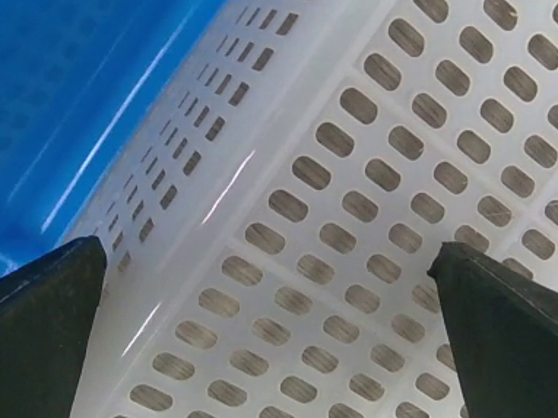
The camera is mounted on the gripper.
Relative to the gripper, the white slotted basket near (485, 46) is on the right.
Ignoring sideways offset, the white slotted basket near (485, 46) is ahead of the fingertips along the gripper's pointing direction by 0.019 m.
